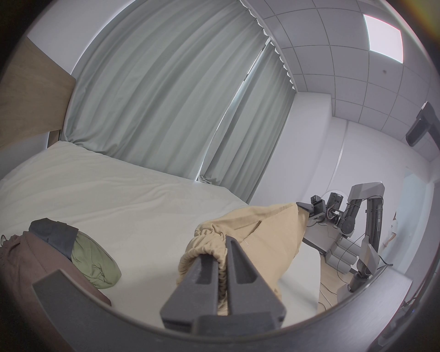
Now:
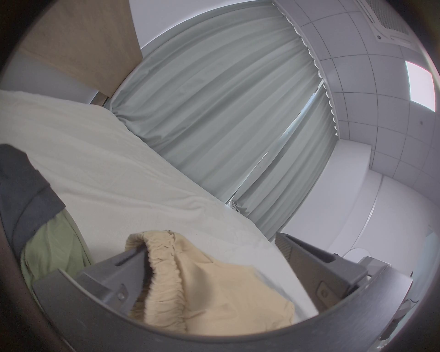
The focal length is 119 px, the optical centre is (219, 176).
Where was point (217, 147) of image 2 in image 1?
[169, 134]
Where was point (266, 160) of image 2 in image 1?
[221, 130]
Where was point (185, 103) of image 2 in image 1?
[127, 105]
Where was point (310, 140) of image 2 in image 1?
[264, 100]
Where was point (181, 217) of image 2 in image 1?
[146, 207]
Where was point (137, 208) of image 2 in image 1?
[114, 213]
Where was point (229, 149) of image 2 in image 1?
[181, 132]
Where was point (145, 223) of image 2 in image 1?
[122, 220]
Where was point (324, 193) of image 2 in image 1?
[289, 146]
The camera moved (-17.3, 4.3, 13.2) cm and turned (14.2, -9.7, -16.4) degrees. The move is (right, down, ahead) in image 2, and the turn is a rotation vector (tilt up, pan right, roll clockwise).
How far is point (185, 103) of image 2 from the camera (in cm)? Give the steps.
Same point in image 1: (127, 105)
Lens distortion: too large to triangulate
Estimated depth ≈ 82.4 cm
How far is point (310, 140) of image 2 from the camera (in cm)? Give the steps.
Same point in image 1: (264, 100)
Lens distortion: too large to triangulate
Estimated depth ≈ 147.7 cm
